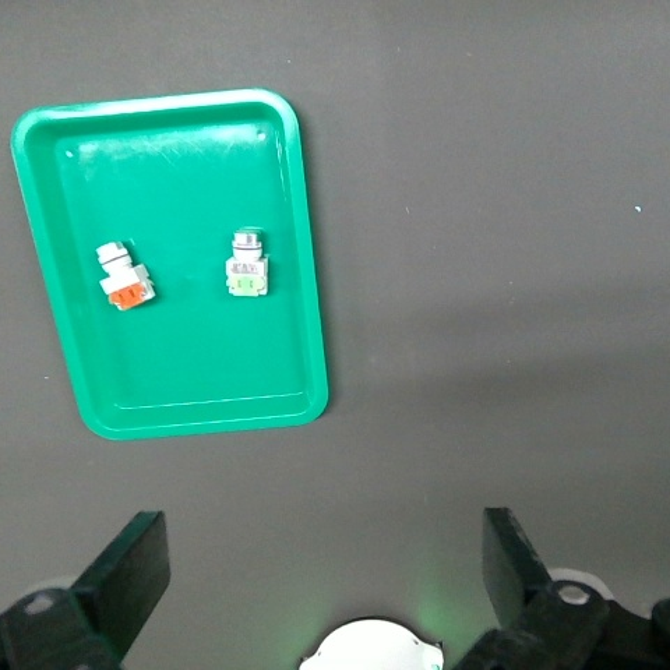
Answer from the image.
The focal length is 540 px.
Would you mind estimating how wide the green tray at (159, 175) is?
Around 267 mm

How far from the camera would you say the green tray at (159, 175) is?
Around 528 mm

